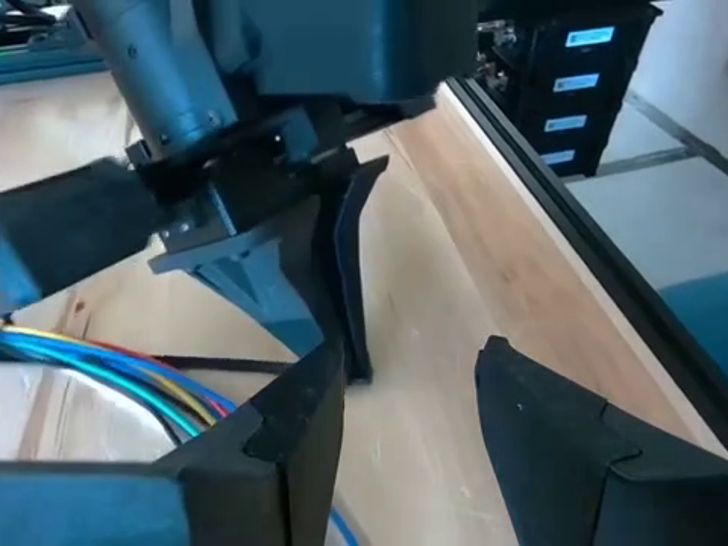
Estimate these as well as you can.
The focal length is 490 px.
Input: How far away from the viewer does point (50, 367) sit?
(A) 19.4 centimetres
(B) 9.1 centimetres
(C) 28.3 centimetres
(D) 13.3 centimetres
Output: (A) 19.4 centimetres
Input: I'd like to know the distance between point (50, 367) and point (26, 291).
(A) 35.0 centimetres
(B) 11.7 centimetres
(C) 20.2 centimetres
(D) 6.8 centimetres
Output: (B) 11.7 centimetres
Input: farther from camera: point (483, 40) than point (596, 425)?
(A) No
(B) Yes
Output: (B) Yes
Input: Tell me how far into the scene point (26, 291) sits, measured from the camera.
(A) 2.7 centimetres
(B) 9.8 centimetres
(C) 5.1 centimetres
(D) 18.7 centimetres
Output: (B) 9.8 centimetres
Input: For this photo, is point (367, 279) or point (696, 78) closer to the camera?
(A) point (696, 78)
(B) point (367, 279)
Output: (B) point (367, 279)
